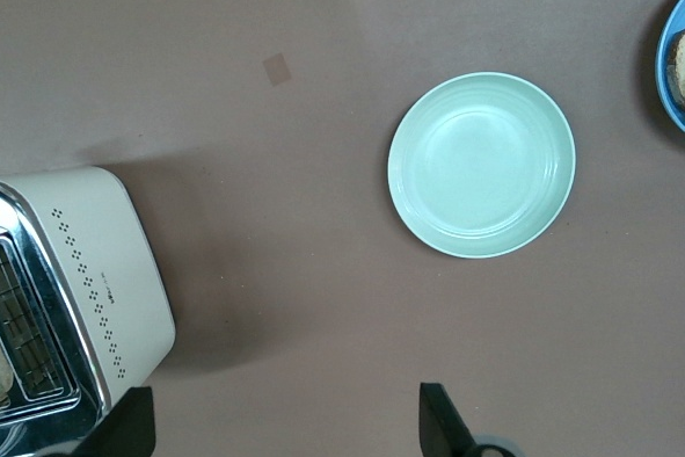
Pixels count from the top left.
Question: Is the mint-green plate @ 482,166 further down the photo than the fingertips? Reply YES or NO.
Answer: NO

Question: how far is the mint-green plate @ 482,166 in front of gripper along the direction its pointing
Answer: 344 mm

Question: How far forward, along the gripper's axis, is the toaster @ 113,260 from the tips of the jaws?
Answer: 283 mm

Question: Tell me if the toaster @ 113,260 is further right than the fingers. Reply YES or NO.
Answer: NO

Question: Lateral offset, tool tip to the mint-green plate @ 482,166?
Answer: Right 193 mm

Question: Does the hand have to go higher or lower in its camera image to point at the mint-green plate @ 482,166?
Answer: Up

